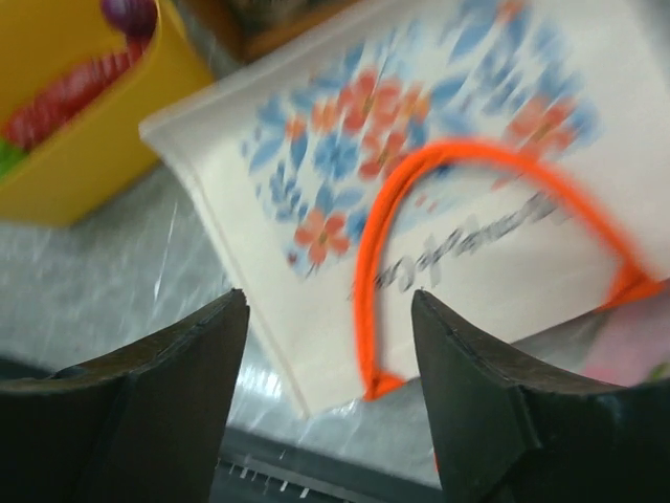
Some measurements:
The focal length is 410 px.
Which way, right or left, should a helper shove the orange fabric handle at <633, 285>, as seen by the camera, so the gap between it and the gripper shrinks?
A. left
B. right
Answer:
A
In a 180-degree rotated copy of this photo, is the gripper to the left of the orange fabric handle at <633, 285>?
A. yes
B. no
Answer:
B
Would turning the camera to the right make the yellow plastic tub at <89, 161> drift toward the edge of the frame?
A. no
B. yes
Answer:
B
